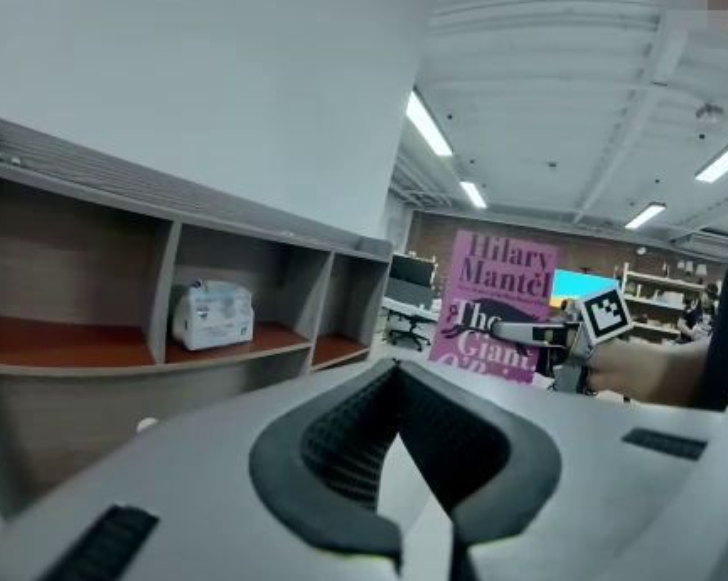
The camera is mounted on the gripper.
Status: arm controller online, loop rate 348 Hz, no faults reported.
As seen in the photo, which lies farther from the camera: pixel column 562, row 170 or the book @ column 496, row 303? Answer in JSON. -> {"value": "pixel column 562, row 170"}
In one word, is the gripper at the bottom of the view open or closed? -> Closed
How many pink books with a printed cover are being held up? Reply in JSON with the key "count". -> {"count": 1}
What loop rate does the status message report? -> 348 Hz
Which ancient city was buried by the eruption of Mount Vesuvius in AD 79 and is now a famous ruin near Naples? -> Pompeii was buried by the eruption.
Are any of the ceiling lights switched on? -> Yes, they are lit.
